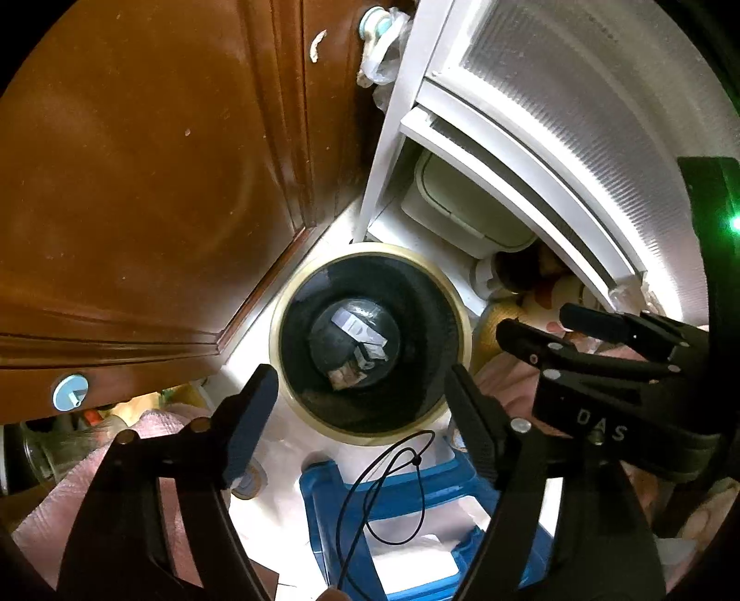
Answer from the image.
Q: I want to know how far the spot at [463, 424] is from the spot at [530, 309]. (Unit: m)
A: 0.390 m
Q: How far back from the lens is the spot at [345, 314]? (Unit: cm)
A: 45.0 cm
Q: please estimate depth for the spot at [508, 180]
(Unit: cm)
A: 17.4 cm
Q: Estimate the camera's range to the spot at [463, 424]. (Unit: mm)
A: 89 mm
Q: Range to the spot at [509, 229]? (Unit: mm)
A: 306 mm
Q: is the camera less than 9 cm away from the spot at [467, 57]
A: No
